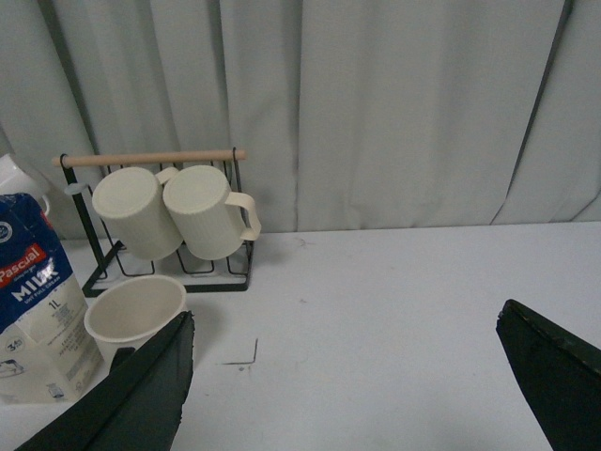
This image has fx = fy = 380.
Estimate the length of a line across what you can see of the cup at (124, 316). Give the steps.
Actual size ≈ 9.3 cm
Endpoints: (95, 339), (174, 279)
Size in pixels = √((174 - 95)² + (339 - 279)²) = 99 px
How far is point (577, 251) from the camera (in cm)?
57.4
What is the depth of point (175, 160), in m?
0.473
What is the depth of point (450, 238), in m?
0.614
